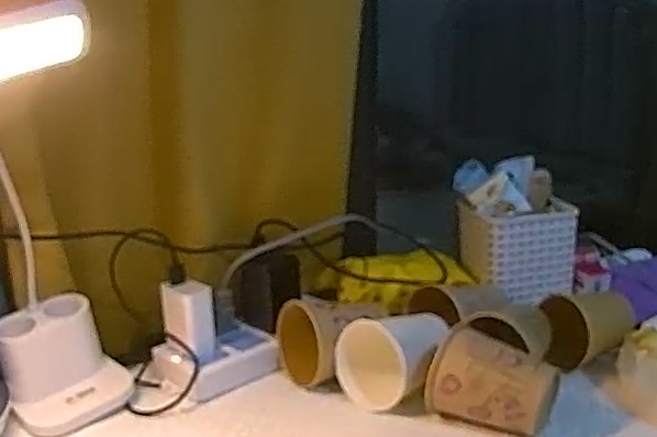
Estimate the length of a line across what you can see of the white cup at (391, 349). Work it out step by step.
Physical size ≈ 6.7 cm
Opposite edges: (389, 317), (397, 405)
Apparent size = √((397 − 389)² + (405 − 317)²) = 88 px
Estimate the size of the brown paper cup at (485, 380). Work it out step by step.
Physical size ≈ 9.1 cm
Opposite edges: (433, 364), (553, 403)
Apparent size = √((553 − 433)² + (403 − 364)²) = 126 px
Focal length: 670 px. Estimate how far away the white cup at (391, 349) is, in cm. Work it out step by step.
Distance = focal length × physical size / apparent size = 670 × 6.7 / 88 = 51.0 cm
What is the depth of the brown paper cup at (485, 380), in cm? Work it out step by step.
Distance = focal length × physical size / apparent size = 670 × 9.1 / 126 = 48.4 cm
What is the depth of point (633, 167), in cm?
109.6
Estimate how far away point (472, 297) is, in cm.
59.5
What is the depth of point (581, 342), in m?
0.561
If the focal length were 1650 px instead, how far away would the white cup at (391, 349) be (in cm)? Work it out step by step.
Distance = focal length × physical size / apparent size = 1650 × 6.7 / 88 = 125.6 cm
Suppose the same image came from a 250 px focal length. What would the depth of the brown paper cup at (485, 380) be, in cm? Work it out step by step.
Distance = focal length × physical size / apparent size = 250 × 9.1 / 126 = 18.1 cm
